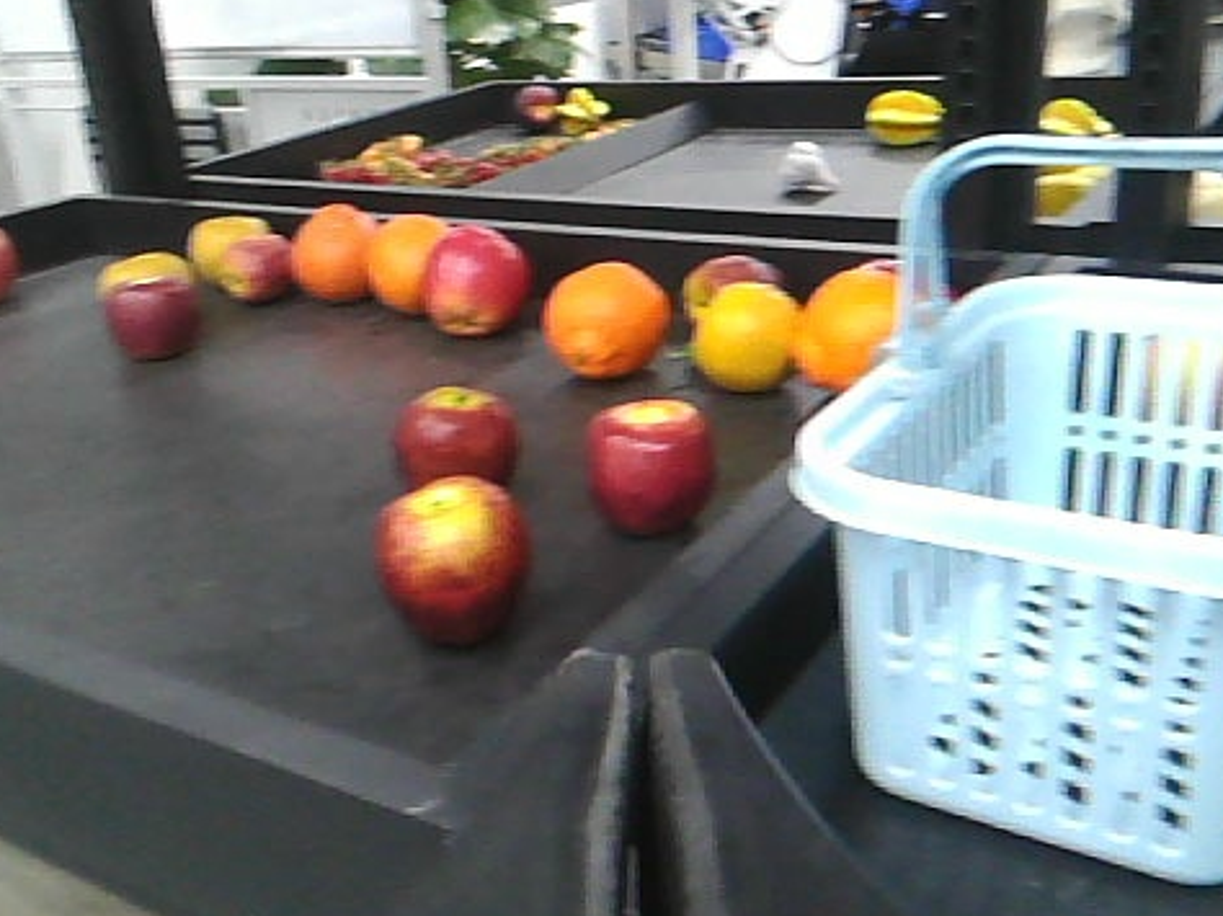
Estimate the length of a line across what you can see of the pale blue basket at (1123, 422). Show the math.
Actual span: about 26.8 cm
Endpoints: (997, 826), (1212, 141)
Span in the image = sqrt((1212 - 997)^2 + (826 - 141)^2) = 718 px
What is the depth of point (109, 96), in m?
1.54
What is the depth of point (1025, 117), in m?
1.02
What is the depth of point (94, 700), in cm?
52.1
